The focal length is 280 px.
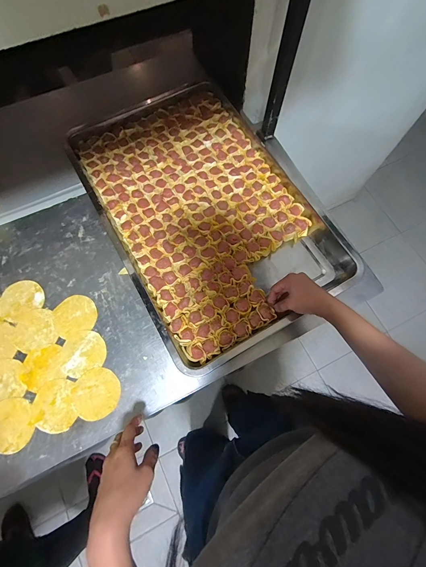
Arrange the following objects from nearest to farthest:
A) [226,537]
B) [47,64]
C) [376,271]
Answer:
[226,537], [376,271], [47,64]

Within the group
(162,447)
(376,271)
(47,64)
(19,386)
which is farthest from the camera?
(47,64)

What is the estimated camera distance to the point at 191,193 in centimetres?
58.6

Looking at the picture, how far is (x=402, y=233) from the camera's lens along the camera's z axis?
4.919ft

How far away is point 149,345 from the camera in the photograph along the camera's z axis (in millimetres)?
518

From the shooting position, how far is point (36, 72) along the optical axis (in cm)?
176.5

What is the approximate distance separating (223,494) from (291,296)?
29.0cm

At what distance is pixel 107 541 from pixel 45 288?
0.428 metres

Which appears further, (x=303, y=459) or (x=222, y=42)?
(x=222, y=42)

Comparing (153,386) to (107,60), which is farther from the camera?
(107,60)

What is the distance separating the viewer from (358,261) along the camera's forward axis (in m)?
0.527

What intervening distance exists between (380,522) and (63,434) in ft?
1.567

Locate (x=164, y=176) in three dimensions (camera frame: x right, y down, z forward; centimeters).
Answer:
(-10.3, -22.9, 59.7)

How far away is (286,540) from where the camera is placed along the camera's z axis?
0.178 meters

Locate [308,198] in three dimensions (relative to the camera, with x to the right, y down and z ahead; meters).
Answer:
(0.195, -0.173, 0.570)

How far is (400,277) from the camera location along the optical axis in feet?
4.586

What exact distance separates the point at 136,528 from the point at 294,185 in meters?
1.321

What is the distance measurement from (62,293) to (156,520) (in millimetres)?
1070

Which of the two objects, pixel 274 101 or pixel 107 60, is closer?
pixel 274 101

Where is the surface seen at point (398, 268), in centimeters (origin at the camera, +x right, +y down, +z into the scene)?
(94.5, -7.9, 142.5)

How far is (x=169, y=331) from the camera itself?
492 millimetres

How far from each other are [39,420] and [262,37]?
31.77 inches

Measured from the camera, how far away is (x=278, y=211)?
0.582m
